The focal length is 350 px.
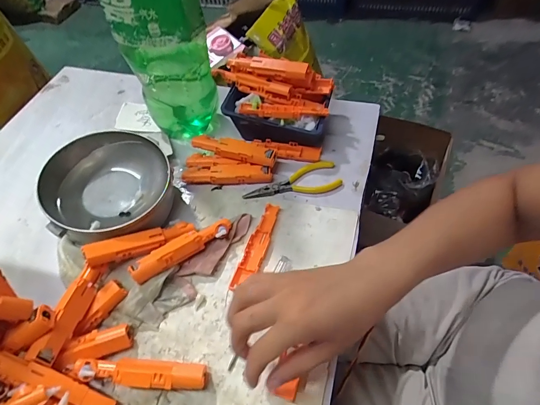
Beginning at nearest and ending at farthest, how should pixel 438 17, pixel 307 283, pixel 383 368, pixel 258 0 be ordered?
1. pixel 307 283
2. pixel 383 368
3. pixel 258 0
4. pixel 438 17

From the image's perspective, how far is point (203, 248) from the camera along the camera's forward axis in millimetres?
403

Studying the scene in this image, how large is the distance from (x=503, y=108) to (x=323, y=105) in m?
1.233

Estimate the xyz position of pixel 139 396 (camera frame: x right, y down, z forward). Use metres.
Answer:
(-0.122, 0.181, 0.328)

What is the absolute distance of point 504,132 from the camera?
129.3 centimetres

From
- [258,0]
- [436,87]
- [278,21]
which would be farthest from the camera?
[436,87]

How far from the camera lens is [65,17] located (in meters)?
1.822

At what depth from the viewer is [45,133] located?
0.562 metres

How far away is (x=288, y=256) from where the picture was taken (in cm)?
40.3

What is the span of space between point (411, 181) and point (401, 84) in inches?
26.45

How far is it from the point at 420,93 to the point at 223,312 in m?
1.396

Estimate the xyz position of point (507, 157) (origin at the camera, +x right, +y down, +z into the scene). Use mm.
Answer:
(851, -161, 1259)

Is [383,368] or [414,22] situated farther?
[414,22]

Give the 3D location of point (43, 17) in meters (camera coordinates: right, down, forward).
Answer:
(-1.174, -0.959, 1.823)

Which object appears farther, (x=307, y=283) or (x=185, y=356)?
(x=185, y=356)

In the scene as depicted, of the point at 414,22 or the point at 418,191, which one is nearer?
the point at 418,191

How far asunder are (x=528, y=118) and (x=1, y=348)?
1.619 m

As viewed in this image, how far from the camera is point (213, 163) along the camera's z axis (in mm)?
480

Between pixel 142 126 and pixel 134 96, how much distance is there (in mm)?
97

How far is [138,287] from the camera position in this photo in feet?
1.224

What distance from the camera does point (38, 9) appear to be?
71.30 inches

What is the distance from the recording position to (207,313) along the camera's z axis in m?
0.373

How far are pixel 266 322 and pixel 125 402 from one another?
0.564 ft
